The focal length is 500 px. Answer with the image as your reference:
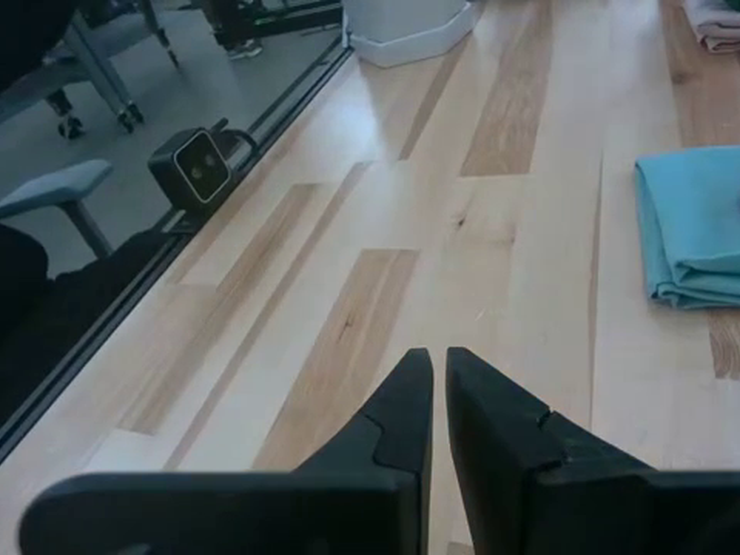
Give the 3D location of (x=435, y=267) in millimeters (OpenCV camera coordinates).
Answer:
(36, -5, 276)

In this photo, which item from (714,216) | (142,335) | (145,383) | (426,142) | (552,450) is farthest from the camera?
(426,142)

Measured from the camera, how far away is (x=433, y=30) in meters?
0.49

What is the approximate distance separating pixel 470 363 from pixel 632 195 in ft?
0.75

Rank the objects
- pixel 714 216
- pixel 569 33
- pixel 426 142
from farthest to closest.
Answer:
pixel 569 33 → pixel 426 142 → pixel 714 216

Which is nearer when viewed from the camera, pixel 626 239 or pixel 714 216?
pixel 714 216

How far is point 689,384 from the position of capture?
7.35 inches

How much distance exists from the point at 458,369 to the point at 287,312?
0.20 metres

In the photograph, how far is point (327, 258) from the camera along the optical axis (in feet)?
1.02

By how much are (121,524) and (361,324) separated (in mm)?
223

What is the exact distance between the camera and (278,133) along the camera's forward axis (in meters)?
0.47

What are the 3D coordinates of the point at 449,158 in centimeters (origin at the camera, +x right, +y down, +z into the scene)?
(5.7, -8.5, 35.7)

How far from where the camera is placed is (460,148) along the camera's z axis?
0.36 metres

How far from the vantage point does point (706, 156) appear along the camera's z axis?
26.1 centimetres

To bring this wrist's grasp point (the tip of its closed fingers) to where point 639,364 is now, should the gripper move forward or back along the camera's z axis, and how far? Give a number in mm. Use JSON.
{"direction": "forward", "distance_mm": 91}

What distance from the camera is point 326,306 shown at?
0.28 m

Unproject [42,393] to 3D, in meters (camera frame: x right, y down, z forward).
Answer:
(-0.187, 0.066, 0.291)

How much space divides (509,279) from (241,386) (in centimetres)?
14.5

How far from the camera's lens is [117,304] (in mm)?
336

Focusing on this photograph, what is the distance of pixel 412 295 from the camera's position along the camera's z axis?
266 millimetres

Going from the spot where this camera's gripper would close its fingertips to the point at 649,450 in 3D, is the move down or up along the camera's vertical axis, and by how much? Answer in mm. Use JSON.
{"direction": "down", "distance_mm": 43}

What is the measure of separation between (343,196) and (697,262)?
22.7 centimetres

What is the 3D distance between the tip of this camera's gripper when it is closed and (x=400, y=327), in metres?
0.14

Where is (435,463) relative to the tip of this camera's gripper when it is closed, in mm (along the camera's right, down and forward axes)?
(11, 54, 87)

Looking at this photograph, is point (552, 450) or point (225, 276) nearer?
point (552, 450)

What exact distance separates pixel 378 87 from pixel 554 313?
1.120ft

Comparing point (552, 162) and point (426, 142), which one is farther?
point (426, 142)
